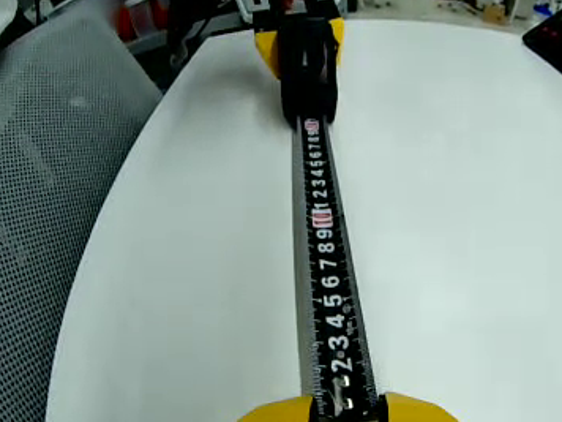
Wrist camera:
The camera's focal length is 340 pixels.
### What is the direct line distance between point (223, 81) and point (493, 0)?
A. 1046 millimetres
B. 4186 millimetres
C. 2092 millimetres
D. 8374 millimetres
B

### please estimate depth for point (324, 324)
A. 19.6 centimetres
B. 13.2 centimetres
B

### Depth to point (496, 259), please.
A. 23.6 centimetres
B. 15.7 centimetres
B

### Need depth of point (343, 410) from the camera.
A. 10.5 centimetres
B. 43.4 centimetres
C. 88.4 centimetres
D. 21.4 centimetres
A

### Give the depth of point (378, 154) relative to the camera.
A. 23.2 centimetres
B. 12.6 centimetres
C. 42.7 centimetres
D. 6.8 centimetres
A

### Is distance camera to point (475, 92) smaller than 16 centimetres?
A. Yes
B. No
B

